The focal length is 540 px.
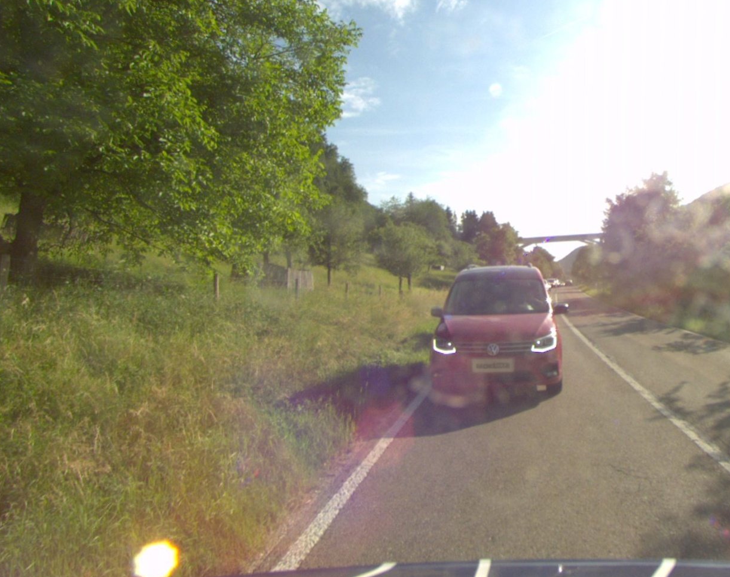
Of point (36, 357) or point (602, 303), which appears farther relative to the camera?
point (602, 303)

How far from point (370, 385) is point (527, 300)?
3.21m

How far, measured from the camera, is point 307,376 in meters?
8.45

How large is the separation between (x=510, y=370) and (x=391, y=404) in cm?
179

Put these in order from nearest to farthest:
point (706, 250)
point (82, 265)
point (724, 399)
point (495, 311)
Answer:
point (724, 399)
point (495, 311)
point (82, 265)
point (706, 250)

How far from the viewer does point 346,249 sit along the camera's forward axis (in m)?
30.4

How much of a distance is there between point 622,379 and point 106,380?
7.09 metres

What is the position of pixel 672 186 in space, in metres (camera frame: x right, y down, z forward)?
(21.56, -7.18, 34.45)

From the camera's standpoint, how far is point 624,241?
110 ft

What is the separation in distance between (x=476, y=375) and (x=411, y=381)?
2.44 meters

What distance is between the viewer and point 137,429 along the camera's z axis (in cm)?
523

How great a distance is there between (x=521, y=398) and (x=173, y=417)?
167 inches

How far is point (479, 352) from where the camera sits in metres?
6.52

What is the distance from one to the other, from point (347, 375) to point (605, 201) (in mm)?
31591

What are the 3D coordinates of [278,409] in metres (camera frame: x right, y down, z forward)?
(-0.97, 1.52, 7.22)

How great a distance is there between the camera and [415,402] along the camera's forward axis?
25.2ft

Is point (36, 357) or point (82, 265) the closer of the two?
point (36, 357)

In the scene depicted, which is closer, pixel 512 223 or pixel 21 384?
pixel 21 384

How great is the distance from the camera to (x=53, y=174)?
396 inches

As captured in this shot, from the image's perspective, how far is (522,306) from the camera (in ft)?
27.4

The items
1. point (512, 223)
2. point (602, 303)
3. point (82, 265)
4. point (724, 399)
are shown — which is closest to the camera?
point (724, 399)

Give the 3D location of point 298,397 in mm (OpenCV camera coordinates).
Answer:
(-848, 1555, 8199)

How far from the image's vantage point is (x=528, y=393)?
6340 mm
